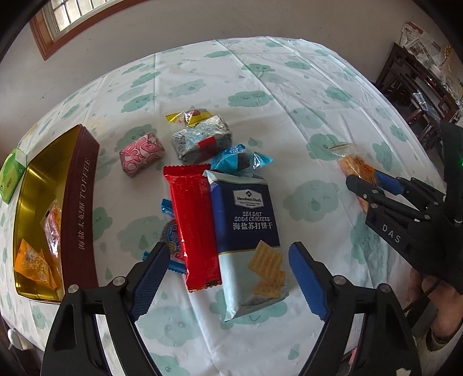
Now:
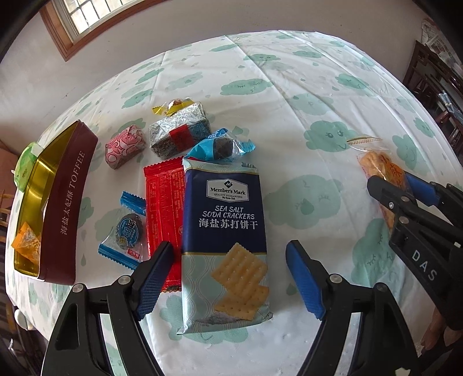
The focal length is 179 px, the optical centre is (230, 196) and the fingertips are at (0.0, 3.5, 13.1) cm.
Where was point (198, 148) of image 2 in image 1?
[224, 161]
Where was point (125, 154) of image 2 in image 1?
[145, 162]
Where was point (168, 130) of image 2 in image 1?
[196, 141]
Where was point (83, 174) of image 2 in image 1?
[90, 183]
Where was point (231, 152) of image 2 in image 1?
[248, 164]
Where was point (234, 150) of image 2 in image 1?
[254, 162]
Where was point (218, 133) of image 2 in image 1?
[240, 147]
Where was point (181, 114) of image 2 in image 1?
[204, 125]
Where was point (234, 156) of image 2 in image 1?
[254, 167]
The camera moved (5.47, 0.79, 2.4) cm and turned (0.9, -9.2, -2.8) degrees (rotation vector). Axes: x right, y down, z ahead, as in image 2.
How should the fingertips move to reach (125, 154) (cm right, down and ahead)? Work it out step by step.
In image 1: (145, 162)
Lens distortion: too large to triangulate
Depth ~ 17.2 cm
Right of the camera ~ -11.8 cm
Down from the camera ~ -4.7 cm
From the fingertips = (right, down, depth) - fingertips = (-11.8, -4.7, 17.2) - (0.0, 3.5, 13.1) = (-11.8, -8.2, 4.1) cm
Is that point where the fingertips would close? no
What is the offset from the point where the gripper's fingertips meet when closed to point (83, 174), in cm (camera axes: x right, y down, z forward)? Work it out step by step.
In image 1: (90, 183)
Lens distortion: too large to triangulate
Depth ~ 18.5 cm
Right of the camera ~ -20.5 cm
Down from the camera ~ -3.1 cm
From the fingertips = (right, down, depth) - fingertips = (-20.5, -3.1, 18.5) - (0.0, 3.5, 13.1) = (-20.5, -6.6, 5.4) cm
Is that point where the fingertips would close? no
